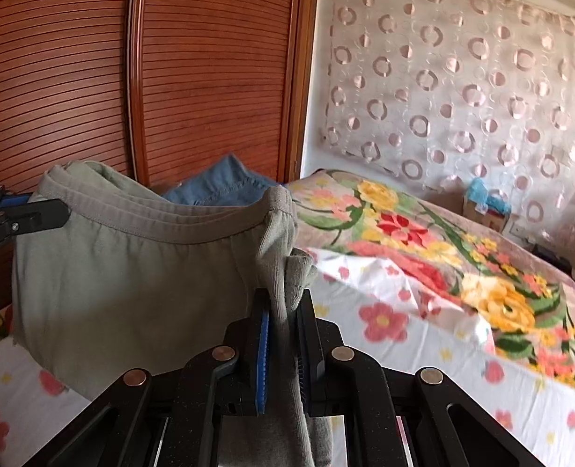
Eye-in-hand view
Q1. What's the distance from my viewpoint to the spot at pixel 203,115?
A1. Close to 94.0 cm.

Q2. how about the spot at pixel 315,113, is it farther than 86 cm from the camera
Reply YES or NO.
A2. YES

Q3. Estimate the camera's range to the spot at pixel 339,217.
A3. Close to 92.8 cm.

